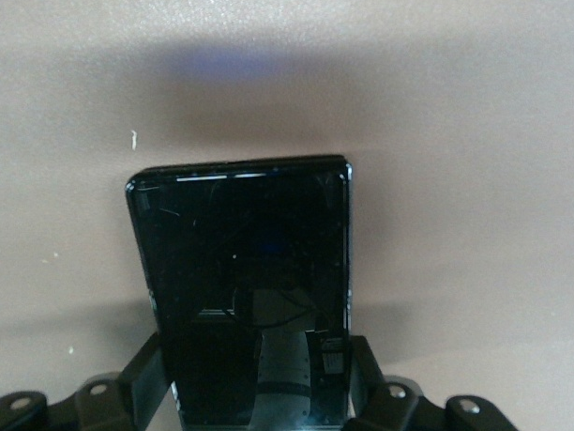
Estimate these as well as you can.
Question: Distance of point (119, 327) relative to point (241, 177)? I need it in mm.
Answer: 81mm.

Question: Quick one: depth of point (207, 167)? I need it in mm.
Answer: 112mm.

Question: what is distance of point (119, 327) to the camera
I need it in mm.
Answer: 141mm.

